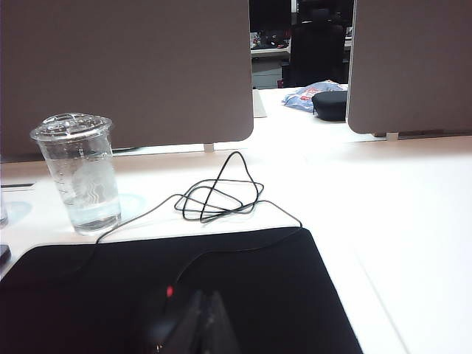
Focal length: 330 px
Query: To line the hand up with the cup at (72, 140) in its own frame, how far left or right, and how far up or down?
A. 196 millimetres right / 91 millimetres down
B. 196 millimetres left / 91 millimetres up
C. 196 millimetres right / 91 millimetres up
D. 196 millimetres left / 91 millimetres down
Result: D. 196 millimetres left / 91 millimetres down
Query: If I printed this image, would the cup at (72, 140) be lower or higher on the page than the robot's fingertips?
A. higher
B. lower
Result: A. higher
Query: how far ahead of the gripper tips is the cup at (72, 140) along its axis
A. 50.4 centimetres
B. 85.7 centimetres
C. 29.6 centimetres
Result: C. 29.6 centimetres
